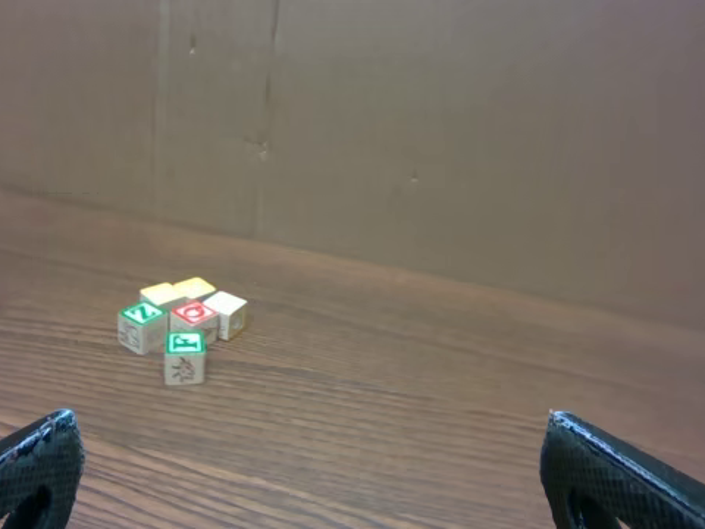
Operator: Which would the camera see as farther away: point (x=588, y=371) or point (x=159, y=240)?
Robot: point (x=159, y=240)
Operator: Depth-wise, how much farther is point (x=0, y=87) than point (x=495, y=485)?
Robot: 10.3 in
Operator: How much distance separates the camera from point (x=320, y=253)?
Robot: 25.3 in
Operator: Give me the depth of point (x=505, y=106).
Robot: 21.8 in
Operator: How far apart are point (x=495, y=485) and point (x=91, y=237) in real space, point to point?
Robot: 20.2 in
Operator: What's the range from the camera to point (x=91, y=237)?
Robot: 22.2 in
